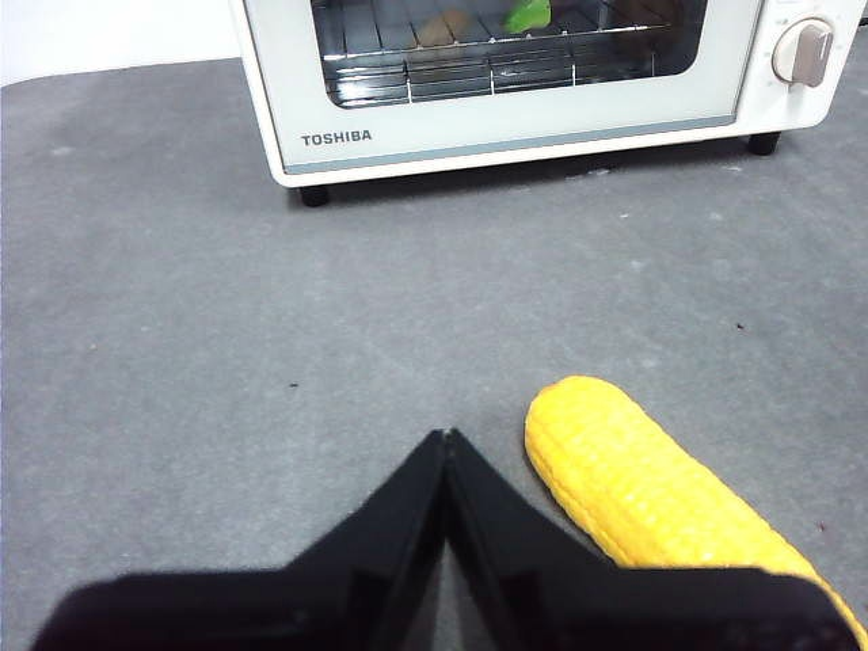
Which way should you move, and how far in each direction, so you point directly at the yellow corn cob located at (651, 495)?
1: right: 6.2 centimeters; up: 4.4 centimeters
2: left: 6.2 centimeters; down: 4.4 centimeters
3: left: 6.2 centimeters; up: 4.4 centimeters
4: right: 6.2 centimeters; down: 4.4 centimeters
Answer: 4: right: 6.2 centimeters; down: 4.4 centimeters
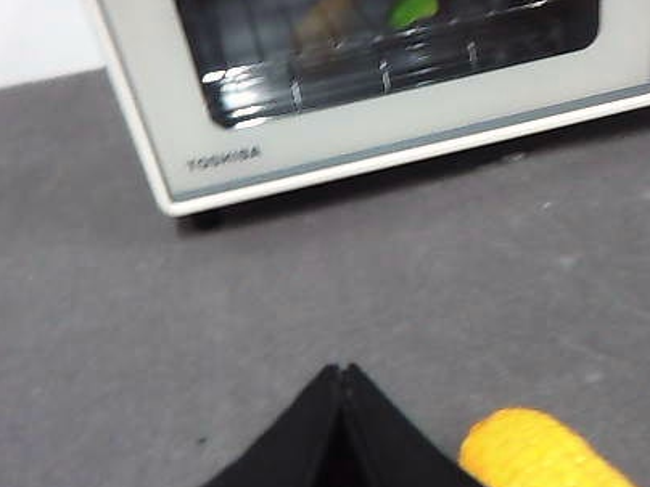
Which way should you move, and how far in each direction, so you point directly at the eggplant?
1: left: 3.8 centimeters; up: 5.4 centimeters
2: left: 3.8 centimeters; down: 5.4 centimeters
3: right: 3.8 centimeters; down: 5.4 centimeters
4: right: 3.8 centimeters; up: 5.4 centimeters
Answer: 4: right: 3.8 centimeters; up: 5.4 centimeters
